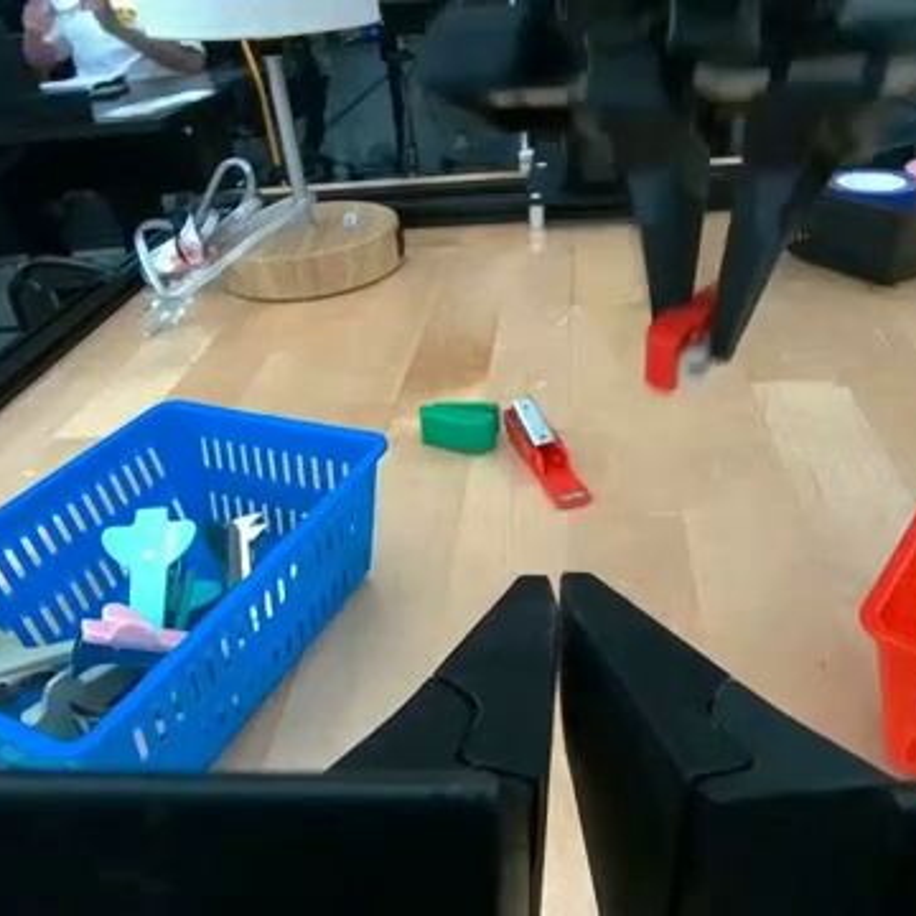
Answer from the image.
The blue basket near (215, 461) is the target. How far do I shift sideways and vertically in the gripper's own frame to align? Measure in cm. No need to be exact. 12 centimetres to the left and 6 centimetres down.
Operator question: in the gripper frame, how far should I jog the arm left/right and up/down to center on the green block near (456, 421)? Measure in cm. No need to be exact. 2 centimetres to the left and 6 centimetres down.
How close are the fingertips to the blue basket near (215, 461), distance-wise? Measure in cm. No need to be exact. Around 27 centimetres.
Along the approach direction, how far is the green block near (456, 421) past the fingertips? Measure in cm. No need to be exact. Around 29 centimetres.
